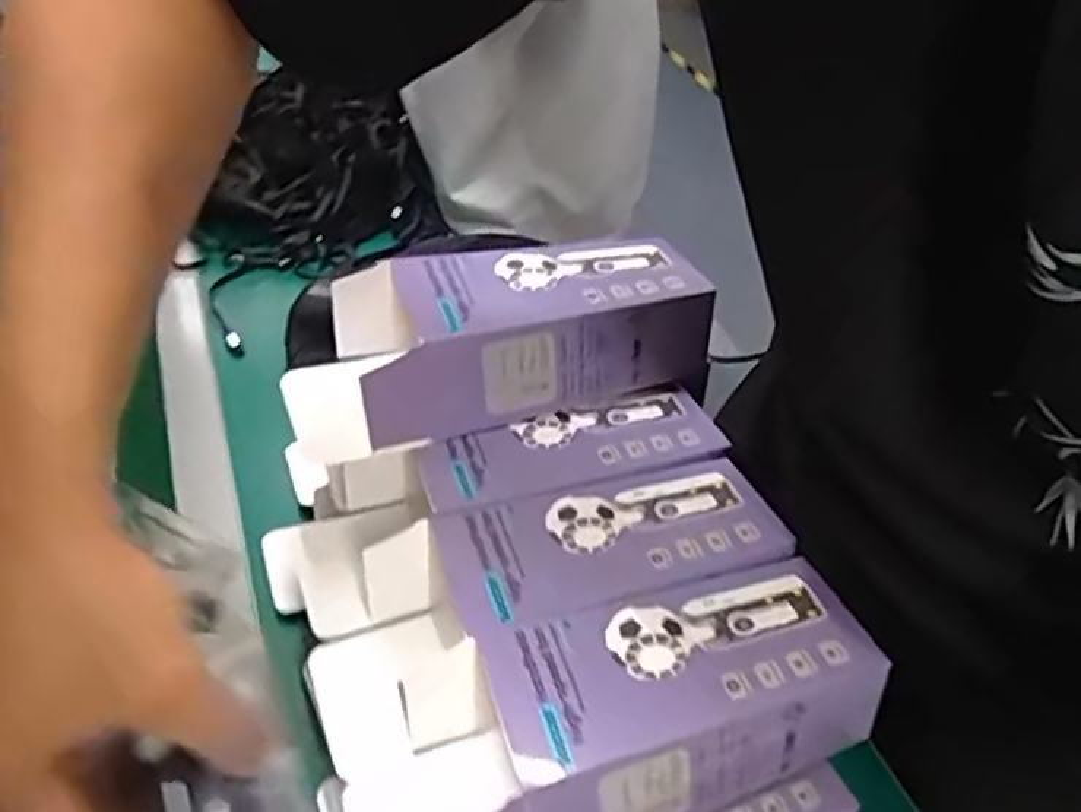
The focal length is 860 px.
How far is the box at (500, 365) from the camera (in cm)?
55.4
